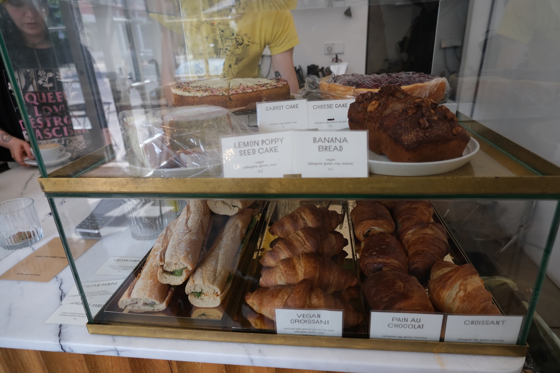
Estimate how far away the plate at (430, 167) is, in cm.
49.4
